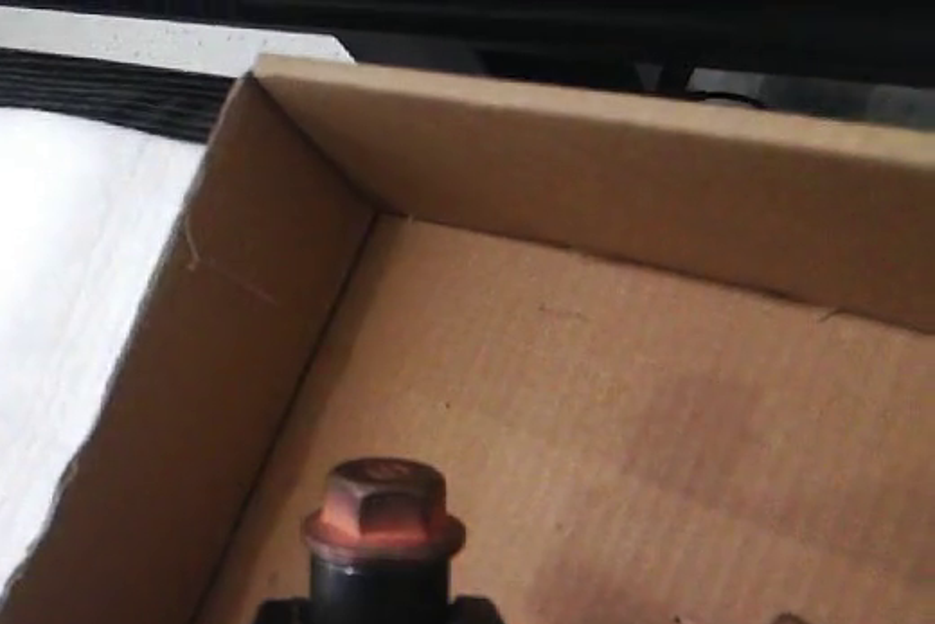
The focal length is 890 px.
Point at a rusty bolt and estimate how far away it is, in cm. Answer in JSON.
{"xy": [385, 504], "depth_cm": 10.3}
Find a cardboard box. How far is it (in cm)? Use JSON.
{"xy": [644, 315], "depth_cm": 16.4}
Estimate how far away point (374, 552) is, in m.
0.101
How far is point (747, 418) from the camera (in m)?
0.150
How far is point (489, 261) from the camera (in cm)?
18.3
